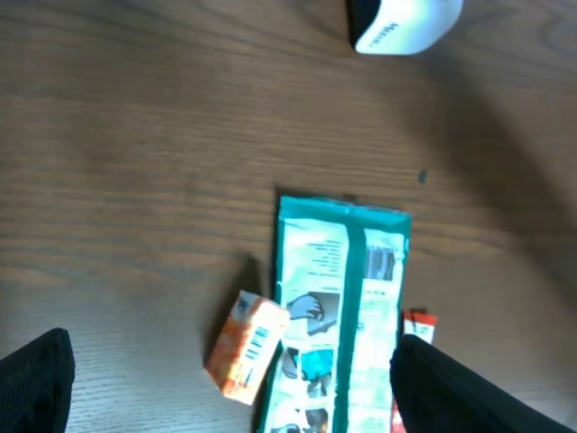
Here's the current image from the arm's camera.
Input: 9cm forward along the gripper axis — would that still leave it short of the green packet located at <344, 239>? True or false?
Output: true
